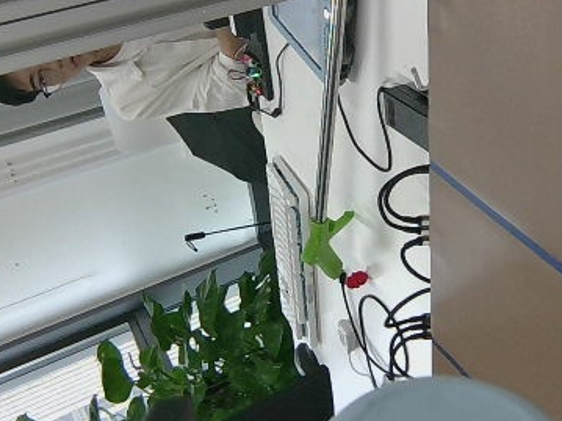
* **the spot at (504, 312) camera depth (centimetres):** 65.8
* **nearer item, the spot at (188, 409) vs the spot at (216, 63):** spot at (188, 409)
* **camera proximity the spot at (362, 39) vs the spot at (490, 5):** spot at (490, 5)
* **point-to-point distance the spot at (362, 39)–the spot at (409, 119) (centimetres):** 15.3
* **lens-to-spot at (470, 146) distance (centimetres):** 61.0
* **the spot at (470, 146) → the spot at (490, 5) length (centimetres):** 13.7
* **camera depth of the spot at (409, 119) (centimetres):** 78.5
